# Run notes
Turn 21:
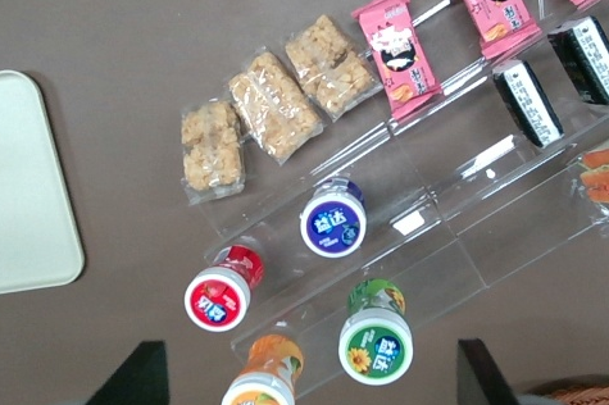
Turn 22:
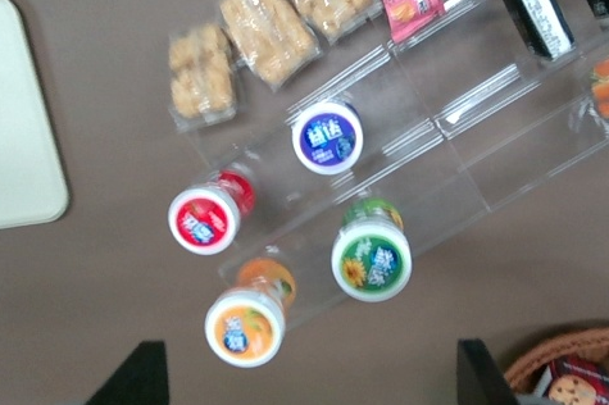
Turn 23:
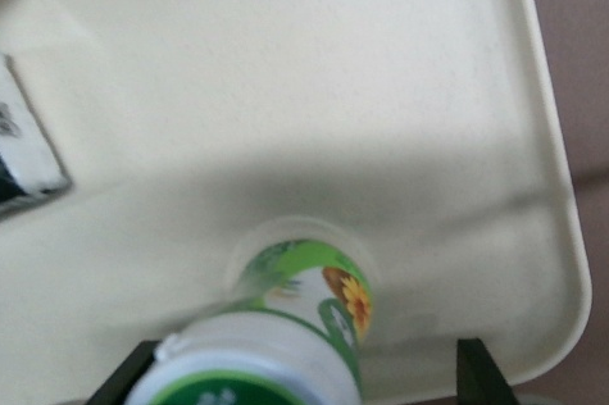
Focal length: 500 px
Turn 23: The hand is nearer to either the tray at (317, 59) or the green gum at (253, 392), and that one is the green gum.
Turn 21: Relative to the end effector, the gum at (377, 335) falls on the right.
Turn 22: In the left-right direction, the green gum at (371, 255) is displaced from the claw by 25mm to the right.
